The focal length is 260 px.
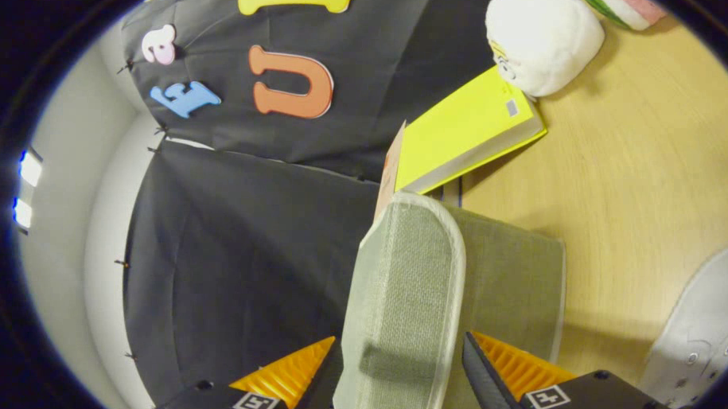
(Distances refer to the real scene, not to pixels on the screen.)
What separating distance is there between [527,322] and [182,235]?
1278mm

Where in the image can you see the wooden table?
(648,175)

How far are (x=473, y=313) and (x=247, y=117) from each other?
1.017 meters

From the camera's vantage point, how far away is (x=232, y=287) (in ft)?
3.017

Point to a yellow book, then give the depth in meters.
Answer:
[465, 131], 0.326 meters

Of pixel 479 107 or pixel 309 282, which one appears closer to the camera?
pixel 479 107

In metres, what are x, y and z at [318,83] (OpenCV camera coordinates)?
(-0.144, -0.404, 0.662)

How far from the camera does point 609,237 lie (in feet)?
0.428

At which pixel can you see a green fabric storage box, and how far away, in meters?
(514, 279), 0.155 meters

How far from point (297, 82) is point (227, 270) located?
855 mm

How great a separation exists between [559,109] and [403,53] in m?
0.419

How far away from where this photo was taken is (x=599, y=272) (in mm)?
130

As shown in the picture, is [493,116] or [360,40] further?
[360,40]

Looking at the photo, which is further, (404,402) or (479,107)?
(479,107)

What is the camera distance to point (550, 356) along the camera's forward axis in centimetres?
13.4

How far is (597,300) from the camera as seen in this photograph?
4.75 inches

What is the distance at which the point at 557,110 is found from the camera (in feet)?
0.733

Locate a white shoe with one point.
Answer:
(713, 327)

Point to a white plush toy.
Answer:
(541, 37)

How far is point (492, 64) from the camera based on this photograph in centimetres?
44.6

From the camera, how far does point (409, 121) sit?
28.27 inches

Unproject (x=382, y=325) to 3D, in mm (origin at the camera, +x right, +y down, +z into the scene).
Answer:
(8, 75, 126)
